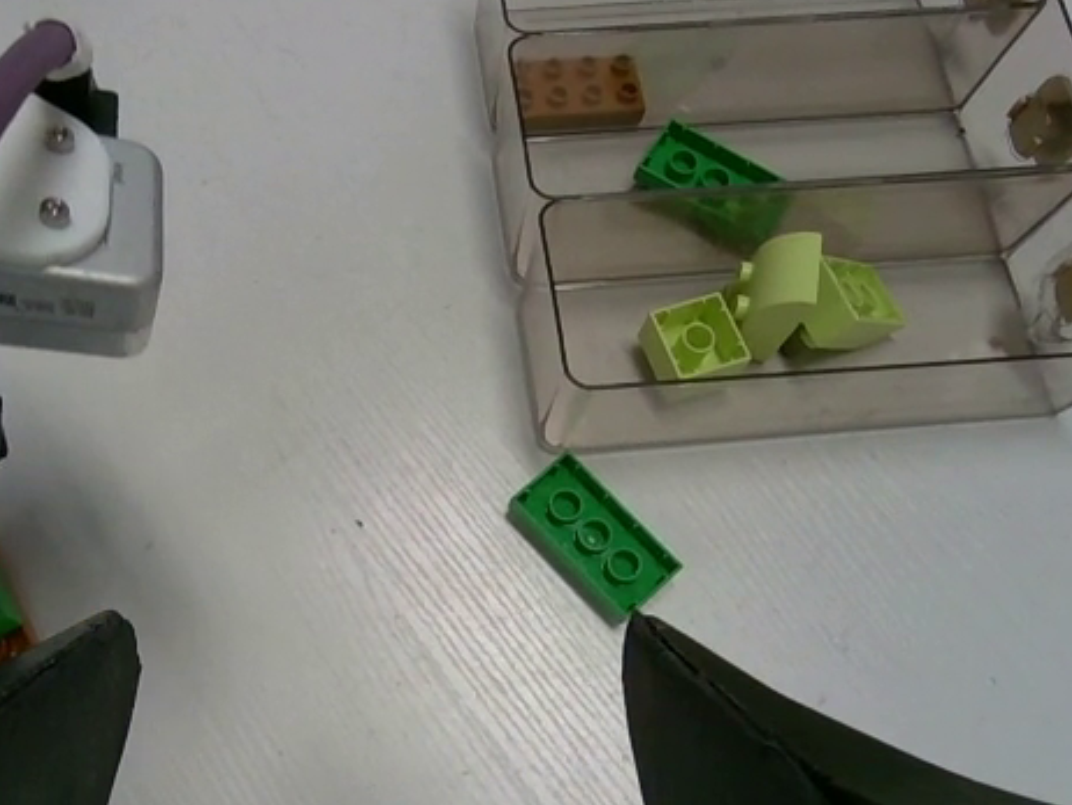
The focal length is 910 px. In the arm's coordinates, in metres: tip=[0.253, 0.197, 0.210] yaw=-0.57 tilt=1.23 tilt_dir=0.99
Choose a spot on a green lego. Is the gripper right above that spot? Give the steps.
Green lego: pixel (618, 567)
Where the gripper would land: (379, 759)
Error right in the picture ≈ 0.091 m
Error up in the picture ≈ 0.073 m
Picture right, in the arm's axes = (cos(yaw), sin(yaw)) = (cos(-0.57), sin(-0.57)) = (0.842, -0.540)
Picture up, in the arm's axes = (-sin(yaw), cos(yaw)) = (0.540, 0.842)
Move = error right × picture right + error up × picture up = 0.091 × (0.842, -0.540) + 0.073 × (0.540, 0.842) = (0.116, 0.012) m
Goal = tip + move = (0.253, 0.197) + (0.116, 0.012) = (0.369, 0.209) m
Length of the move = √(0.116² + 0.012²) = 0.117 m
Lined up (within 0.02 m)? 0.117 ≥ 0.02, so no
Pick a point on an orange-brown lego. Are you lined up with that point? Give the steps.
Orange-brown lego: pixel (567, 93)
Where the gripper would land: (379, 759)
Error right in the picture ≈ 0.078 m
Error up in the picture ≈ 0.290 m
Picture right, in the arm's axes = (cos(yaw), sin(yaw)) = (cos(-0.57), sin(-0.57)) = (0.842, -0.540)
Picture up, in the arm's axes = (-sin(yaw), cos(yaw)) = (0.540, 0.842)
Move = error right × picture right + error up × picture up = 0.078 × (0.842, -0.540) + 0.290 × (0.540, 0.842) = (0.222, 0.202) m
Goal = tip + move = (0.253, 0.197) + (0.222, 0.202) = (0.475, 0.399) m
Length of the move = √(0.222² + 0.202²) = 0.300 m
Lined up (within 0.02 m)? 0.300 ≥ 0.02, so no
